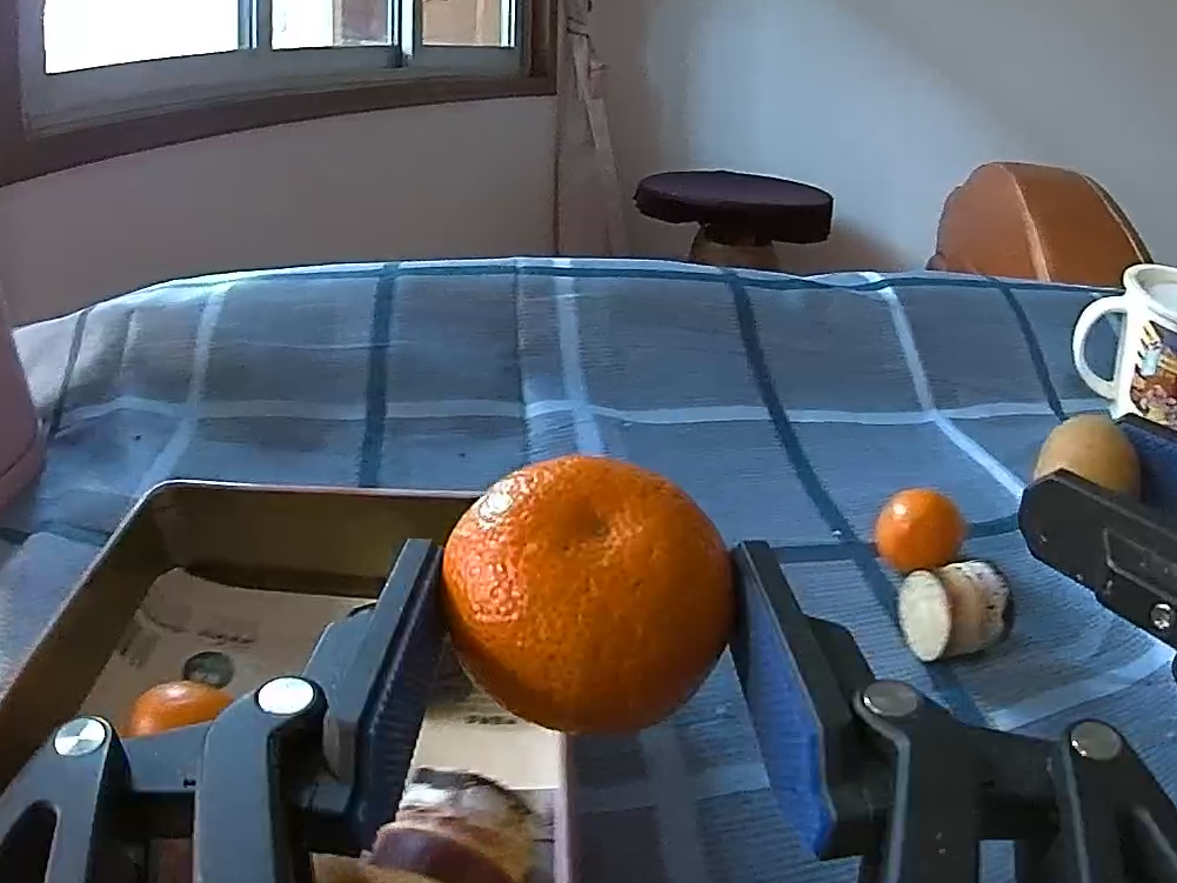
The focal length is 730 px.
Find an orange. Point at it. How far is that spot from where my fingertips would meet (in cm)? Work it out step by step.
Where the fingertips would meet: pixel (579, 559), depth ≈ 13.1 cm
Orange: pixel (589, 602), depth ≈ 9.8 cm
Ahead = object depth - fingertip depth = 9.8 - 13.1 = -3.3 cm
Right of the fingertips ≈ 0.2 cm
Down from the fingertips ≈ -0.2 cm
Distance = √(ahead² + right² + down²) = √((-3.3)² + 0.2² + (-0.2)²) = 3.3 cm
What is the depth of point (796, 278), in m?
0.45
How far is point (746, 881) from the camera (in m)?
0.15
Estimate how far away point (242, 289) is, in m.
0.40
